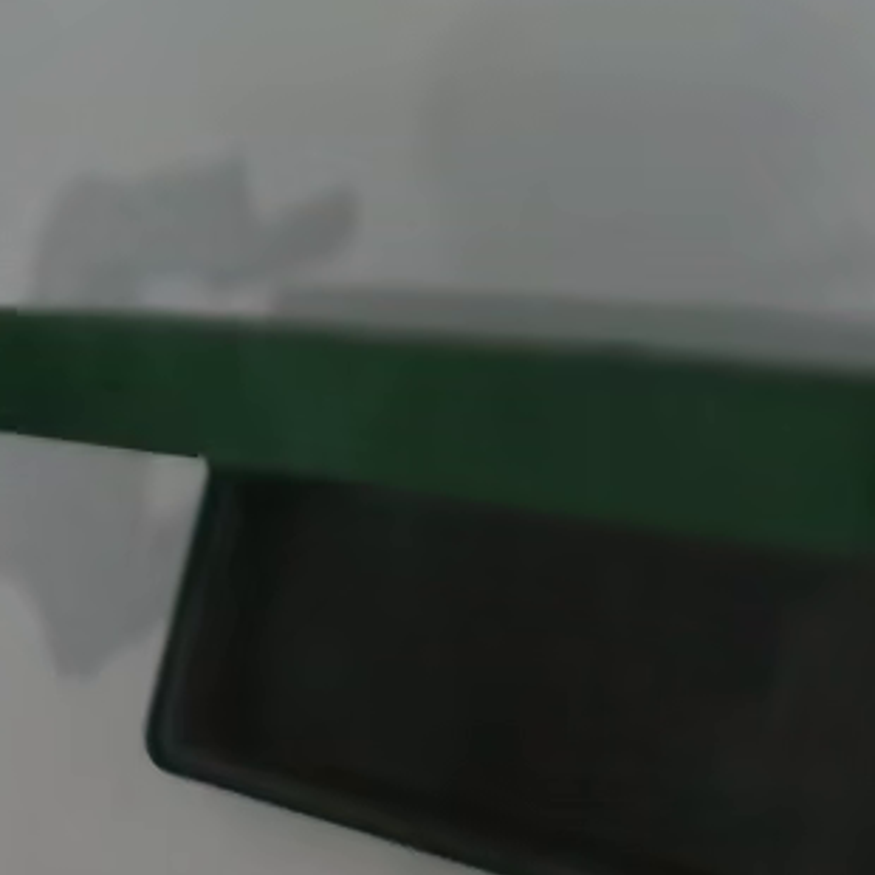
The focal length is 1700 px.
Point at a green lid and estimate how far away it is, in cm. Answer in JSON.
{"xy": [831, 461], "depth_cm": 16.5}
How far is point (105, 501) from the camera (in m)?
0.328
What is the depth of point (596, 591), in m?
0.258
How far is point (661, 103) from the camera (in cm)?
27.3
